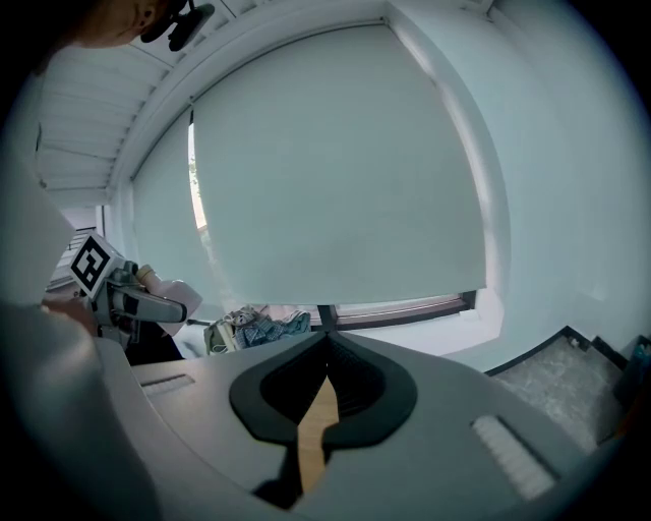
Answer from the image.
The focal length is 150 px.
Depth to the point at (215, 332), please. 85.1 centimeters.
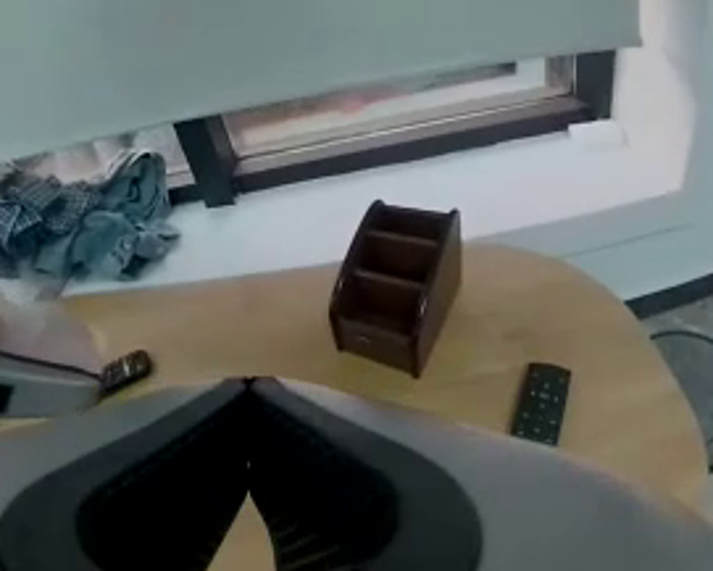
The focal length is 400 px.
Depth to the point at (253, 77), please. 63.1 centimeters.
